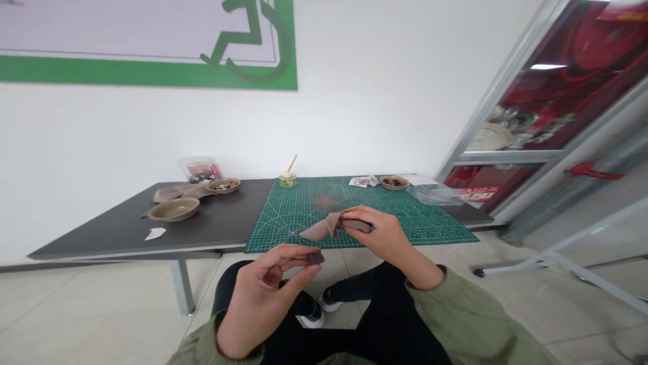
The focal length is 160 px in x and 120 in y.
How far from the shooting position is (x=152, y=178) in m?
0.802

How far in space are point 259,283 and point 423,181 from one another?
69.9 cm

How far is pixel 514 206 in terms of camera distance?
114.2cm

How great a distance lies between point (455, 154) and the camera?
74.2 cm

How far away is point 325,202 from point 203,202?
0.411m

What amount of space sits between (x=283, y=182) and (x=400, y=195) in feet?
1.508

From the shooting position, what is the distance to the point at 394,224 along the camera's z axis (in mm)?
247

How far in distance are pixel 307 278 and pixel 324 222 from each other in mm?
110

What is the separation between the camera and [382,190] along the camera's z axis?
2.060 feet

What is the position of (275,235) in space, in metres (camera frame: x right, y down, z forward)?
(-0.120, 0.180, 0.410)

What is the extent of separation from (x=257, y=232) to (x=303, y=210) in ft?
0.518

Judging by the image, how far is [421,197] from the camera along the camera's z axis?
56.5cm

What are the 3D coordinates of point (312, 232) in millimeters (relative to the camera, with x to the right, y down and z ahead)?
(-17, 117, 283)

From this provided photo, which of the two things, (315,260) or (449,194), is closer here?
(315,260)

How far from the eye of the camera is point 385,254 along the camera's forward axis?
244 mm

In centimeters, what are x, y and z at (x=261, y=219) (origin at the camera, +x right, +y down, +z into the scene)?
(-17.6, 14.2, 46.5)

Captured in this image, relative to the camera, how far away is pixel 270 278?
0.714ft

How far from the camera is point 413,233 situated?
428 millimetres

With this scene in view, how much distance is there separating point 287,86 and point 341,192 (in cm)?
50.8

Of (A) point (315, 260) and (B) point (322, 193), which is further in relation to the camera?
(B) point (322, 193)
